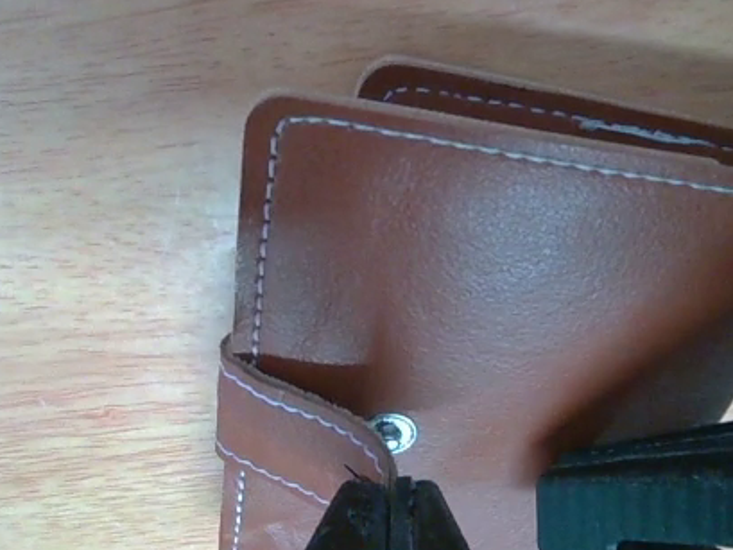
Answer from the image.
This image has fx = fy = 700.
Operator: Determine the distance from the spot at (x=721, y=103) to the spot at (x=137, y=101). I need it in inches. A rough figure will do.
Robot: ~3 inches
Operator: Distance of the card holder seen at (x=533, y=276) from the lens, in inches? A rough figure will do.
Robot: ~4 inches
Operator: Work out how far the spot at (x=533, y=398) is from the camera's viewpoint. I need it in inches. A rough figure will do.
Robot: ~4 inches
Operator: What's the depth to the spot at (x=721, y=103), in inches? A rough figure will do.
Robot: ~4 inches
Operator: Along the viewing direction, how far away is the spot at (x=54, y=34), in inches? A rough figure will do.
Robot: ~4 inches
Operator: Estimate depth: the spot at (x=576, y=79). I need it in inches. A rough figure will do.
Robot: ~4 inches
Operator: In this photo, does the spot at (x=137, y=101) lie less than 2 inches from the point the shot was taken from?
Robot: no
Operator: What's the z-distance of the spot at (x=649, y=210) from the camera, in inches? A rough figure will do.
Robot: ~4 inches
